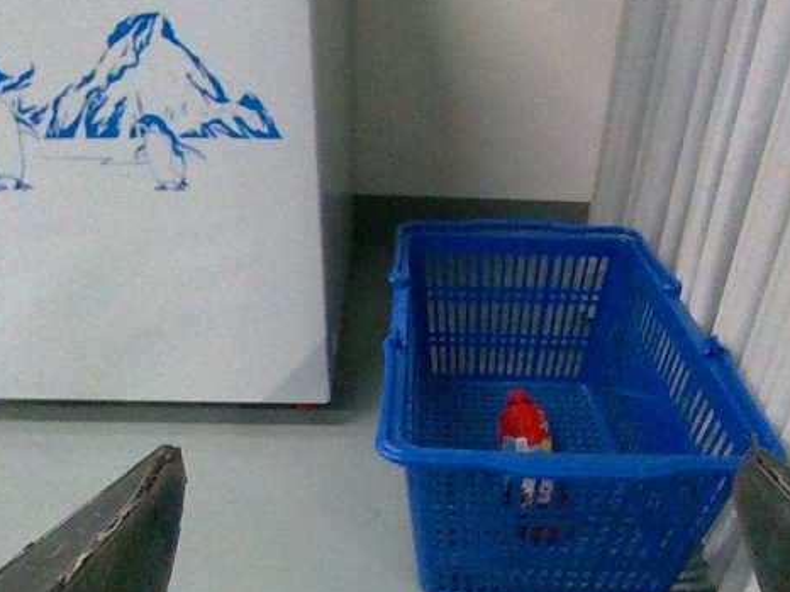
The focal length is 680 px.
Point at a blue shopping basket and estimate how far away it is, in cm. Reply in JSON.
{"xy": [567, 519], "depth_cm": 63.6}
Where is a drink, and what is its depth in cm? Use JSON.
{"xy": [526, 423], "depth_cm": 86.4}
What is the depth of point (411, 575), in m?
0.75
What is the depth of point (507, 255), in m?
0.93
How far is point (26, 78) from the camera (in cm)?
66.6
